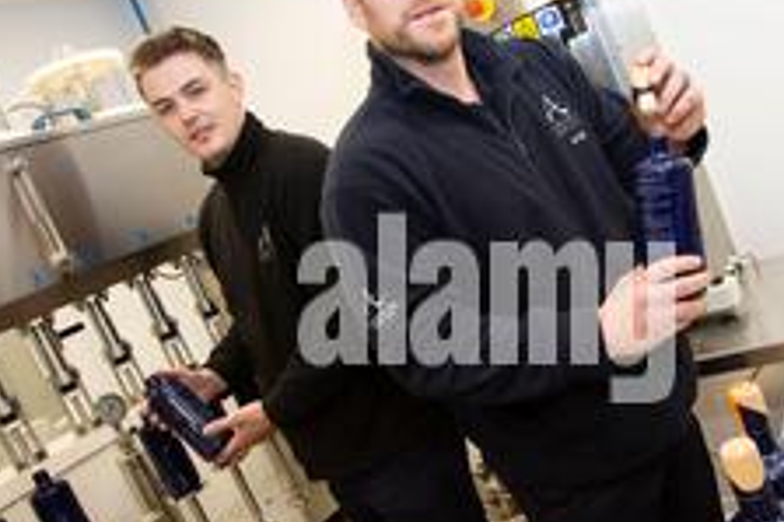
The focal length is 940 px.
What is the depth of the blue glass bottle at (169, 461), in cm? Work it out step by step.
Endpoints: (146, 422), (184, 498)
Physical size ≈ 18.4 cm
Size in the image = sqrt((184 - 146)^2 + (498 - 422)^2) = 85 px
Distance from the camera = focal length * physical size / size in the image = 940 * 18.4 / 85 = 203.5 cm
